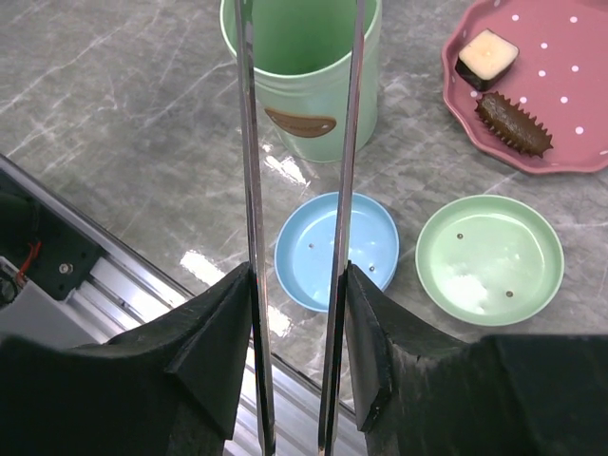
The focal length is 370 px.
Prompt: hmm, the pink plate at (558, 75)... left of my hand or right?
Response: Right.

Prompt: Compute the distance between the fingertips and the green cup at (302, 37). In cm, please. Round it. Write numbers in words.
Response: Twenty-five centimetres.

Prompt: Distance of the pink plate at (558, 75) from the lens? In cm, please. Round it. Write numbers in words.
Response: Thirty-five centimetres.

